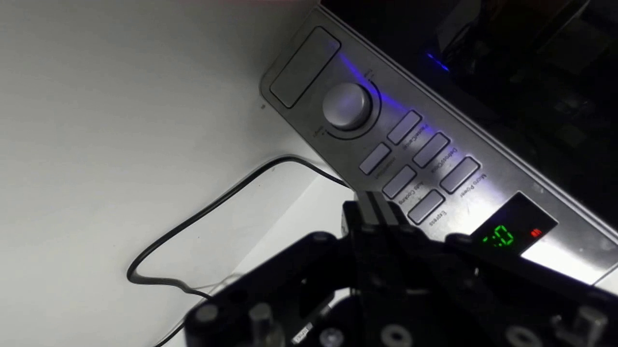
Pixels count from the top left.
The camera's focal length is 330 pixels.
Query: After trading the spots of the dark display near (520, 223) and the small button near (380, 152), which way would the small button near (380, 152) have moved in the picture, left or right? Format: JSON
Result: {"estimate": "right"}
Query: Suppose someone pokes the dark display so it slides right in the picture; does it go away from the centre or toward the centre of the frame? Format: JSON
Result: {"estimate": "away from the centre"}
